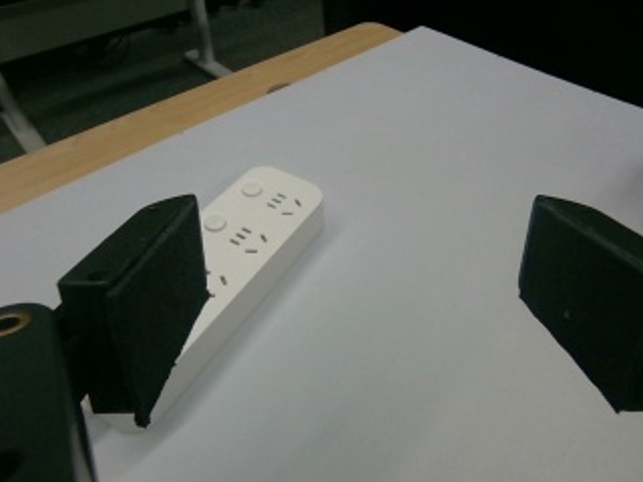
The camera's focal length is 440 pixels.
In camera coordinates, the spot at pixel (467,73) has a depth of 21.4 inches.
The spot at pixel (549,298) is at a depth of 3.7 inches.
Of the two, the spot at pixel (302,155) and the spot at pixel (288,308), the one nearest the camera is the spot at pixel (288,308).
Depth comparison of the spot at pixel (491,223) and the spot at pixel (485,77): the farther is the spot at pixel (485,77).
The spot at pixel (236,47) lies at roughly 81.3 inches from the camera.
